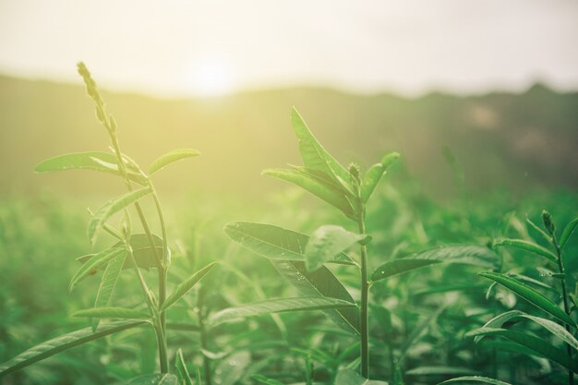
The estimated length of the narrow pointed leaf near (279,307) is 103 millimetres.
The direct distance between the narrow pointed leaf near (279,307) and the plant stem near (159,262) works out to 98 millimetres.
